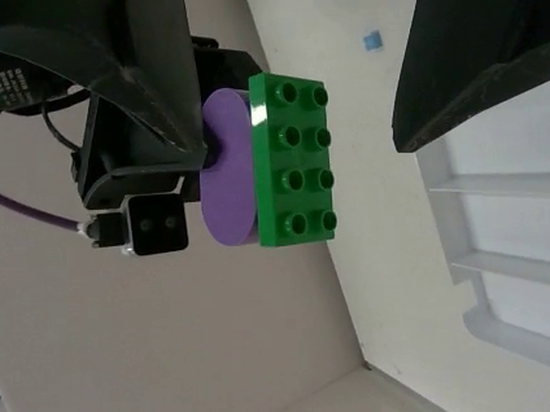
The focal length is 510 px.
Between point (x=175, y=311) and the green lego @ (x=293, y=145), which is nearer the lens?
The green lego @ (x=293, y=145).

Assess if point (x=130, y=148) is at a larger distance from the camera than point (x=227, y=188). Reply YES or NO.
YES.

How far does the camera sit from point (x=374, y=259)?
72.5 centimetres.

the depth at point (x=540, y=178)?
40.3 centimetres.

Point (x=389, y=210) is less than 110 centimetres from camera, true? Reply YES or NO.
YES.

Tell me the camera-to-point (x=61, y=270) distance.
74.5 centimetres.

